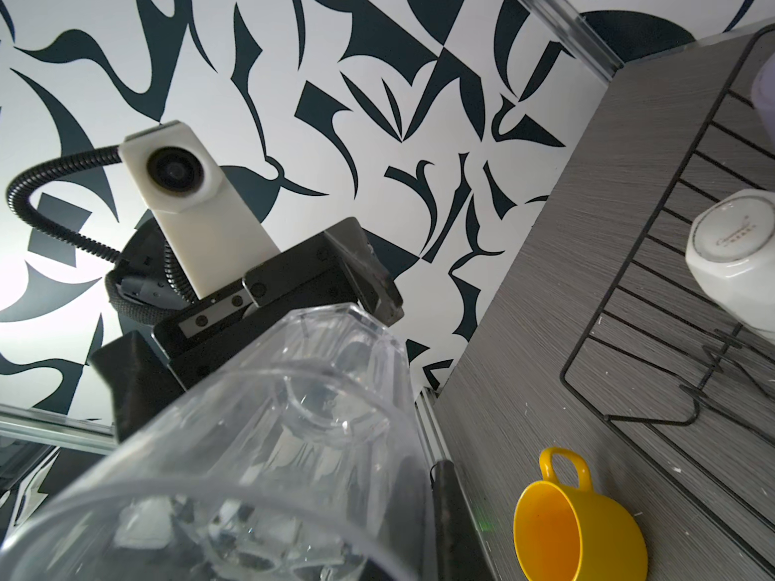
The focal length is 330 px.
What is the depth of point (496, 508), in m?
0.471
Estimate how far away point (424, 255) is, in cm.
65.1
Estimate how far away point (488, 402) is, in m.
0.559
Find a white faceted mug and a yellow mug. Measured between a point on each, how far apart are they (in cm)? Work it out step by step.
White faceted mug: at (773, 258), depth ≈ 19.3 cm
Yellow mug: at (560, 515), depth ≈ 33.6 cm
Offset across the image ≈ 24.0 cm
Depth offset = 33.6 − 19.3 = 14.3 cm
Straight-line distance = √(offset across the image² + depth offset²) = √(24.0² + 14.3²) = 27.9 cm
